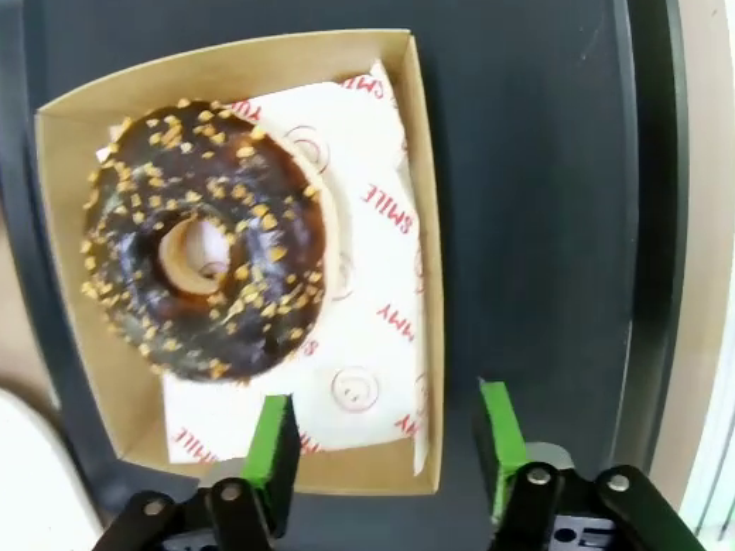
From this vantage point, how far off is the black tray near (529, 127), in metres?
Depth: 0.157 metres.
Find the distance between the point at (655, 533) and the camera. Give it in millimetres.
That's 75 millimetres.
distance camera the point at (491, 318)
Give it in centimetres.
Roughly 17.9 centimetres from the viewpoint.
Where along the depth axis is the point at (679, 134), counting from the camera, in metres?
Close to 0.143 metres.
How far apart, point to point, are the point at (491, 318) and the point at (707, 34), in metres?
Around 0.130 metres, point to point.
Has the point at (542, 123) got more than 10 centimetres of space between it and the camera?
Yes.
